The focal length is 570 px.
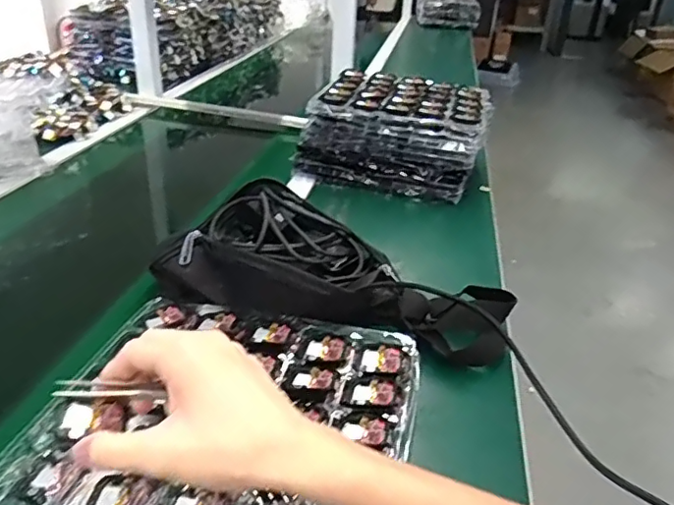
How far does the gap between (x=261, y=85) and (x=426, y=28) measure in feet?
3.466

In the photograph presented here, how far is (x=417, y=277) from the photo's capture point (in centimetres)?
100.8

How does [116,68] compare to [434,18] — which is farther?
[434,18]

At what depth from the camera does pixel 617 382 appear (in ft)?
5.153

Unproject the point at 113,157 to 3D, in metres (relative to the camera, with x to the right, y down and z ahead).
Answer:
(-0.643, -0.273, 1.642)

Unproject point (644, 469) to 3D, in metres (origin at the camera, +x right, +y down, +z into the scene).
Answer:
(0.774, 0.546, 1.439)

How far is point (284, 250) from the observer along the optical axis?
1.910 ft

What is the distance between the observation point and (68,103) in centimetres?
114.7

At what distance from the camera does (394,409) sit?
1.576ft

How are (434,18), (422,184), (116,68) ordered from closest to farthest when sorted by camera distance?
1. (422,184)
2. (116,68)
3. (434,18)

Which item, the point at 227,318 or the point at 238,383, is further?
the point at 227,318

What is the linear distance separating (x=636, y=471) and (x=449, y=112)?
1.097 meters

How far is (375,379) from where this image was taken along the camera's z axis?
509 mm

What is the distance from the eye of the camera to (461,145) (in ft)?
2.907

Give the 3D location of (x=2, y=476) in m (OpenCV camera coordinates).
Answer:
(-0.243, 0.163, 0.414)

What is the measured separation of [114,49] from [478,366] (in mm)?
1326

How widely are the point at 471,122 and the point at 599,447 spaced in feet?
3.395

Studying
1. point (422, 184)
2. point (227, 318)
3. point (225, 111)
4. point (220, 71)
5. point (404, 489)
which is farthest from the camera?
point (220, 71)

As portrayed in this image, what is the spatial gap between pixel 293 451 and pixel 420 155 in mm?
655

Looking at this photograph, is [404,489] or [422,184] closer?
[404,489]

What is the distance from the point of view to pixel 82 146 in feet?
3.558

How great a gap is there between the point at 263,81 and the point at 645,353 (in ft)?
5.122

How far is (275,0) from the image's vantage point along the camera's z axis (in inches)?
85.10
